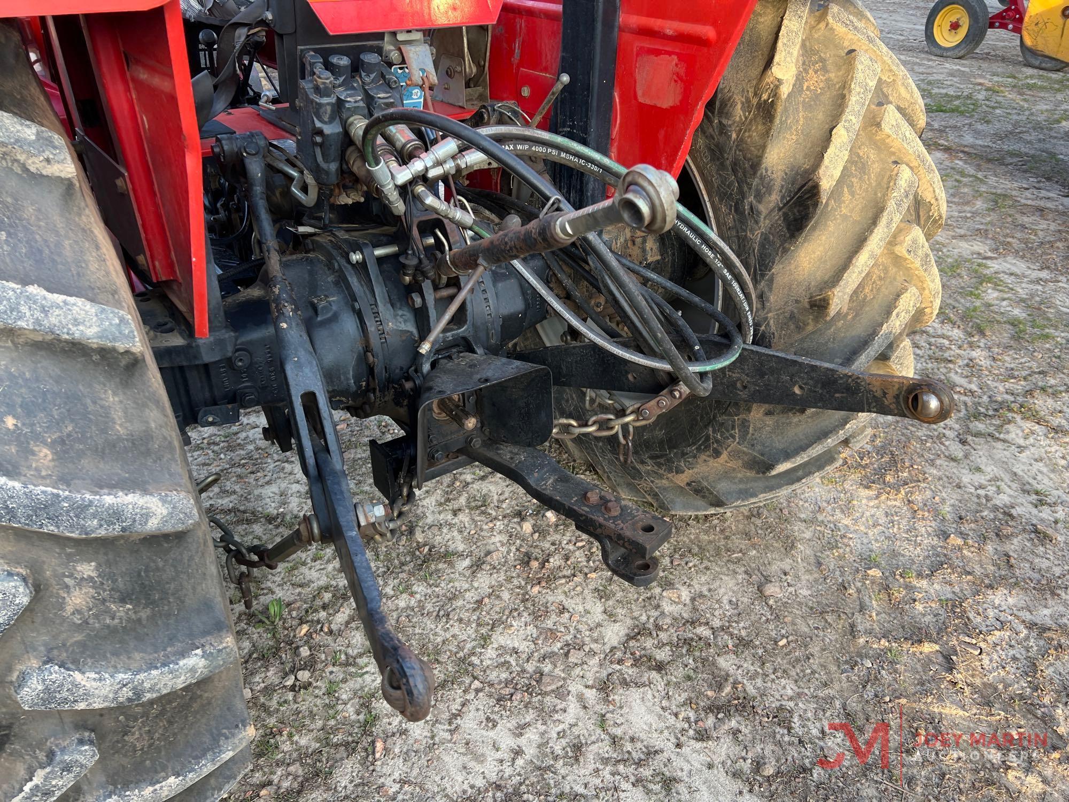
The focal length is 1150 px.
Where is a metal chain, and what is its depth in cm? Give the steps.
Position in the image: (619, 418)
Endpoints: (552, 435), (688, 393)
Size in pixels = sqrt((688 - 552)^2 + (435 - 393)^2) = 142 px
Actual size: about 25.6 cm
Depth = focal length * actual size / size in pixels = 1150 * 25.6 / 142 = 207.3 cm
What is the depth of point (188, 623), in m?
1.43
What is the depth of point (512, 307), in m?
2.07
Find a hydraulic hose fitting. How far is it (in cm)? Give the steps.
Position in the image: (459, 164)
Endpoints: (426, 173), (488, 157)
Size in pixels = sqrt((488 - 426)^2 + (173 - 157)^2) = 64 px
Actual size: about 9.5 cm
Depth = focal length * actual size / size in pixels = 1150 * 9.5 / 64 = 170.7 cm
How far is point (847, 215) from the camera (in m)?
1.89
